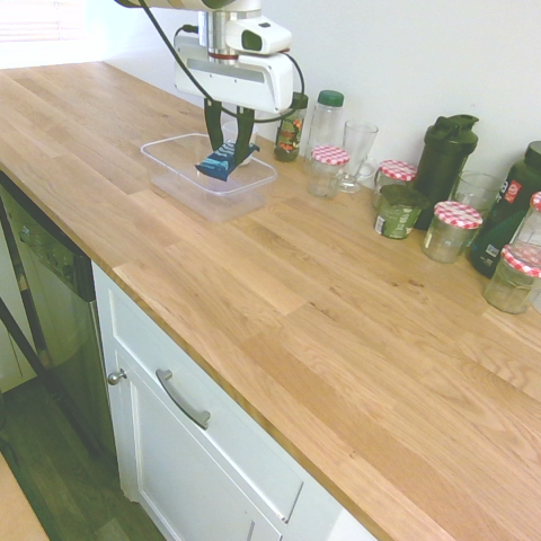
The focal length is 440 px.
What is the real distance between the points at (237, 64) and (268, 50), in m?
0.068
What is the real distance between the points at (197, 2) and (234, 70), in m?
0.134
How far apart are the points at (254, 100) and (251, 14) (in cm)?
10.8
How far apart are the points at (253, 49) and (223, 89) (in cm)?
8.8
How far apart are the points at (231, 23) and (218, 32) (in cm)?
2.3
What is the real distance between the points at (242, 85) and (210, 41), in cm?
7.2
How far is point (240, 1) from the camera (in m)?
0.564
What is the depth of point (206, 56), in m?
0.642
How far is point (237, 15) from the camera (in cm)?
57.1
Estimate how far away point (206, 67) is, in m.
0.653
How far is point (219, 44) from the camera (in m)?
0.594
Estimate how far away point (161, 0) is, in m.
0.522
